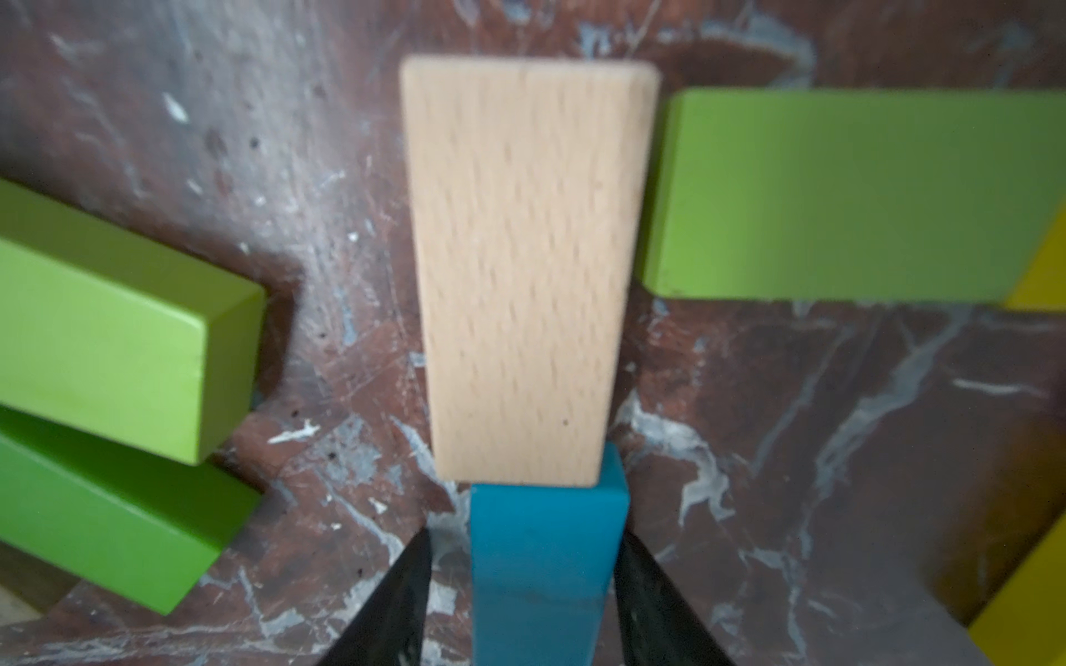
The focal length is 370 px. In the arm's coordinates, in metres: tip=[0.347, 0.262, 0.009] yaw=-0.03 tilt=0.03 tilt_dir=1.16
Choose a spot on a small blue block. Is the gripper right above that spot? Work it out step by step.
Small blue block: at (546, 535)
Spot straight below the gripper: (523, 548)
Gap right in the image ≈ 0.004 m
Gap up in the image ≈ 0.022 m
Image right, in the arm's axes = (cos(yaw), sin(yaw)) = (cos(-0.03), sin(-0.03)) = (1.000, -0.030)
Image up, in the arm's axes = (-sin(yaw), cos(yaw)) = (0.030, 1.000)
Move = gap right × image right + gap up × image up = 0.004 × (1.000, -0.030) + 0.022 × (0.030, 1.000) = (0.005, 0.022) m
Target = tip + move = (0.347, 0.262) + (0.005, 0.022) = (0.352, 0.284) m
Distance to move = √(0.005² + 0.022²) = 0.023 m
Lined up (within 0.02 m)? 0.023 ≥ 0.02, so no
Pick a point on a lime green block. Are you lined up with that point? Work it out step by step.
Lime green block: at (131, 327)
Spot straight below the gripper: (523, 548)
Gap right in the image ≈ -0.058 m
Gap up in the image ≈ 0.063 m
Image right, in the arm's axes = (cos(yaw), sin(yaw)) = (cos(-0.03), sin(-0.03)) = (1.000, -0.030)
Image up, in the arm's axes = (-sin(yaw), cos(yaw)) = (0.030, 1.000)
Move = gap right × image right + gap up × image up = -0.058 × (1.000, -0.030) + 0.063 × (0.030, 1.000) = (-0.056, 0.065) m
Target = tip + move = (0.347, 0.262) + (-0.056, 0.065) = (0.291, 0.327) m
Distance to move = √((-0.056)² + 0.065²) = 0.086 m
Lined up (within 0.02 m)? 0.086 ≥ 0.02, so no
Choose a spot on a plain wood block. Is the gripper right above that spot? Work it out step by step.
Plain wood block: at (527, 135)
Spot straight below the gripper: (523, 548)
Gap right in the image ≈ 0.000 m
Gap up in the image ≈ 0.088 m
Image right, in the arm's axes = (cos(yaw), sin(yaw)) = (cos(-0.03), sin(-0.03)) = (1.000, -0.030)
Image up, in the arm's axes = (-sin(yaw), cos(yaw)) = (0.030, 1.000)
Move = gap right × image right + gap up × image up = 0.000 × (1.000, -0.030) + 0.088 × (0.030, 1.000) = (0.003, 0.088) m
Target = tip + move = (0.347, 0.262) + (0.003, 0.088) = (0.350, 0.350) m
Distance to move = √(0.003² + 0.088²) = 0.088 m
Lined up (within 0.02 m)? 0.088 ≥ 0.02, so no
